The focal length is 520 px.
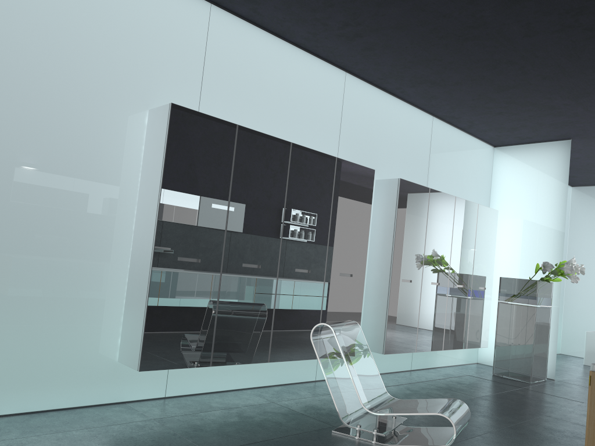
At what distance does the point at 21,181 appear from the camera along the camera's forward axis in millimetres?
3876

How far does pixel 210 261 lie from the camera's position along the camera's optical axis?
4.58m

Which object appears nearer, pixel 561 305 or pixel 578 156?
pixel 578 156

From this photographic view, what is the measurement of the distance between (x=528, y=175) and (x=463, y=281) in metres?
2.36

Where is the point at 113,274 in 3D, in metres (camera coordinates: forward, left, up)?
(4.38, 1.56, -0.34)

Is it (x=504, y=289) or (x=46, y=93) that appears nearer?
(x=46, y=93)

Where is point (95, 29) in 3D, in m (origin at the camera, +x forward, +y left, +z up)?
(4.23, 1.66, 1.68)

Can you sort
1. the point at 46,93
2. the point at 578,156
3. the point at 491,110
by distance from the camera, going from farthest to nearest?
1. the point at 578,156
2. the point at 491,110
3. the point at 46,93

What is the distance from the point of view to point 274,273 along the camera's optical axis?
5097mm

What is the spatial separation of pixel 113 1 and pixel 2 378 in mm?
3137

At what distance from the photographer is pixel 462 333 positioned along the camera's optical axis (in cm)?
766

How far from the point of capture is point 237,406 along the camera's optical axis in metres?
4.72

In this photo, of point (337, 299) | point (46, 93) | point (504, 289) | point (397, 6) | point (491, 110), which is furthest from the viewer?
point (504, 289)

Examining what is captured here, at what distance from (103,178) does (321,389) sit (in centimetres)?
322

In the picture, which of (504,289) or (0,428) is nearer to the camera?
(0,428)

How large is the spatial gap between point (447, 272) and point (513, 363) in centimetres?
175

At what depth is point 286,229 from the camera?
17.0 feet

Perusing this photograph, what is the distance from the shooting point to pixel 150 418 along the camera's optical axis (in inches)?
162

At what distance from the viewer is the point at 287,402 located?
16.5 ft

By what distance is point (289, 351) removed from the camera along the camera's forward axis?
5.26 metres

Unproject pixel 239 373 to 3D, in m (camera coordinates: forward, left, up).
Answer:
(5.33, 0.60, -1.44)

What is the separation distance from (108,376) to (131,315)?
56 centimetres

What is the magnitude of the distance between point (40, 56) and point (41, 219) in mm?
1245
